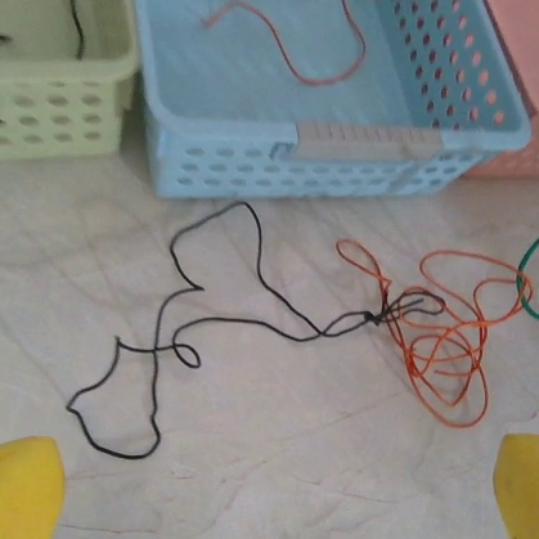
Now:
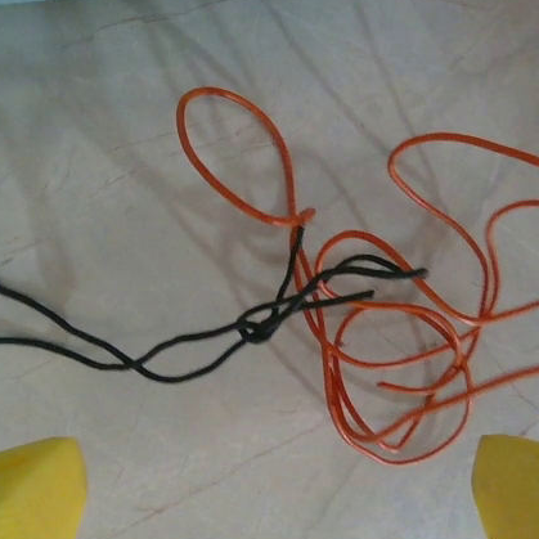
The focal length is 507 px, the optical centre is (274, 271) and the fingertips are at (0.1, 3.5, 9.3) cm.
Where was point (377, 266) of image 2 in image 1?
[424, 310]
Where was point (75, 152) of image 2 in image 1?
[290, 257]
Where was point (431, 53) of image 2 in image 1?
[446, 228]
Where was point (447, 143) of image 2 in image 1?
[451, 259]
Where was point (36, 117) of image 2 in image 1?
[276, 241]
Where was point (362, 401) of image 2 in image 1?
[427, 378]
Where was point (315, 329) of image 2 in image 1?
[399, 342]
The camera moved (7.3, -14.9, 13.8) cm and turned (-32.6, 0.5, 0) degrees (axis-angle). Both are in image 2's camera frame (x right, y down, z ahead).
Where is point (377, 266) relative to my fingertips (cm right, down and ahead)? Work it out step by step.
Match in image 1: (424, 310)
Lens distortion: small
Without the rotation = (424, 310) rotated by (32.6, -0.5, 0) degrees = (438, -1)
Parallax in y = -1 - 266 = -267 px
Pixels from centre = -1 - 271 = -272 px
Depth = (focal length * move down - pixels from centre * move ahead) / parallax = (507 * (-14.9) - (-272) * 13.8) / (-267) = (-7554.3 - (-3753.6)) / (-267) = -3800.7 / (-267) = 14.2 cm
Right of the camera = (x - centre x) * depth / focal length = (377 - 274) * 14.2 / 507 = 2.9 cm
Down from the camera = (y - centre y) * depth / focal length = (266 - 271) * 14.2 / 507 = -0.1 cm
Offset = (right, down, depth) - fingertips = (2.9, -0.1, 14.2) - (0.1, 3.5, 9.3) = (2.8, -3.6, 4.9) cm
If I closed now, would that point be between the fingertips? no
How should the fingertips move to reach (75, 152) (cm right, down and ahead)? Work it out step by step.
Match in image 1: (290, 257)
Lens distortion: small
Without the rotation = (290, 257) rotated by (32.6, -0.5, 0) degrees = (288, -73)
Parallax in y = -73 - 152 = -225 px
Pixels from centre = -73 - 271 = -344 px
Depth = (focal length * move down - pixels from centre * move ahead) / parallax = (507 * (-14.9) - (-344) * 13.8) / (-225) = (-7554.3 - (-4747.2)) / (-225) = -2807.1 / (-225) = 12.5 cm
Right of the camera = (x - centre x) * depth / focal length = (75 - 274) * 12.5 / 507 = -4.9 cm
Down from the camera = (y - centre y) * depth / focal length = (152 - 271) * 12.5 / 507 = -2.9 cm
Offset = (right, down, depth) - fingertips = (-4.9, -2.9, 12.5) - (0.1, 3.5, 9.3) = (-5.0, -6.4, 3.2) cm
If I closed now, would that point be between the fingertips? no
